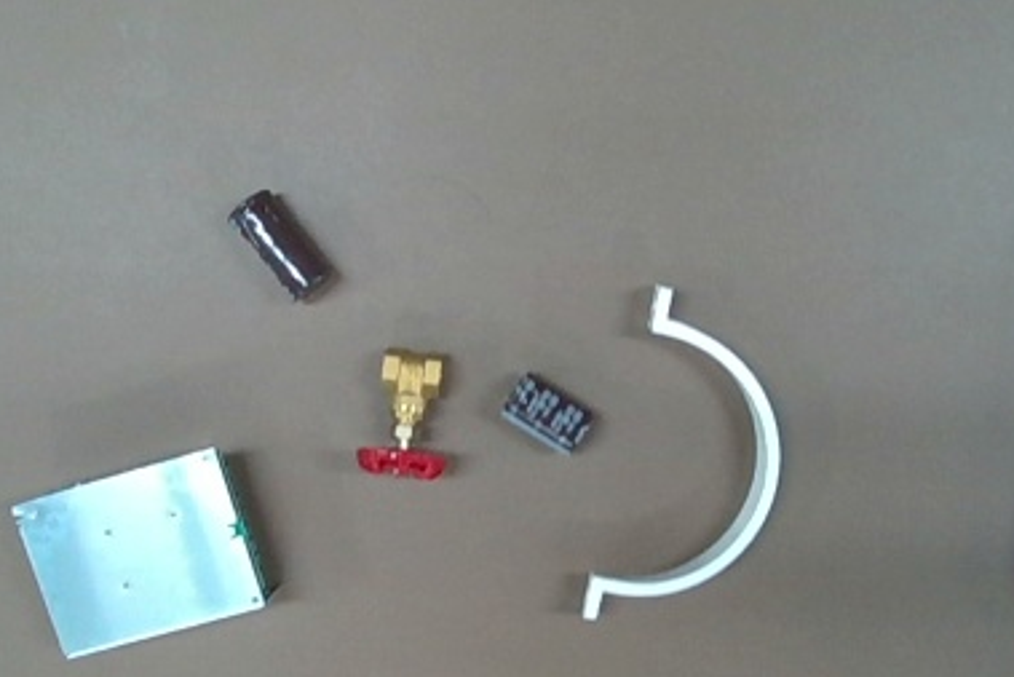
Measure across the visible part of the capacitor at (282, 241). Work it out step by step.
Physical size ~ 6.7 cm
Opposite edges: (248, 199), (324, 292)
Apparent size = sqrt((324 - 248)**2 + (292 - 199)**2) = 120 px
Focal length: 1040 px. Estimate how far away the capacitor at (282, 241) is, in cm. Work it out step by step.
Depth = focal length * physical size / apparent size = 1040 * 6.7 / 120 = 58.1 cm
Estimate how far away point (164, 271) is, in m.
0.620
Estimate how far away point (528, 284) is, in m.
0.608
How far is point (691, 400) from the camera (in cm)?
61.3
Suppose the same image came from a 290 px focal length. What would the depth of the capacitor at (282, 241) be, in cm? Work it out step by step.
Depth = focal length * physical size / apparent size = 290 * 6.7 / 120 = 16.2 cm
